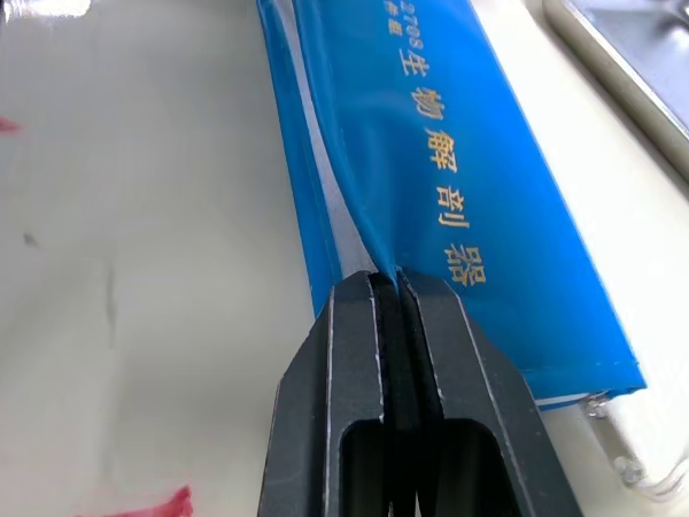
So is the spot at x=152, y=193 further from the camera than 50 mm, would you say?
yep
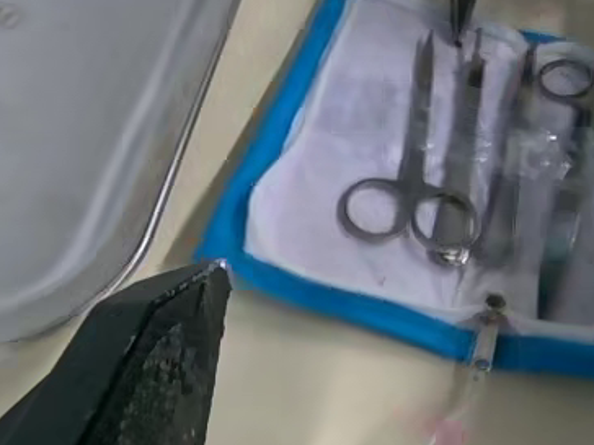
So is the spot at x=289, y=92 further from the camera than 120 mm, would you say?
yep
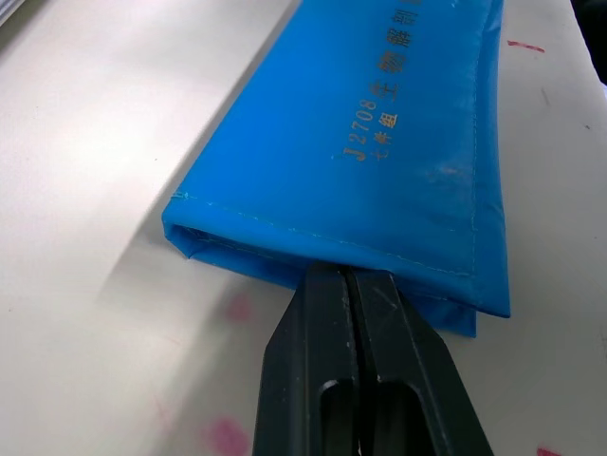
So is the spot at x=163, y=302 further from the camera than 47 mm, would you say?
yep
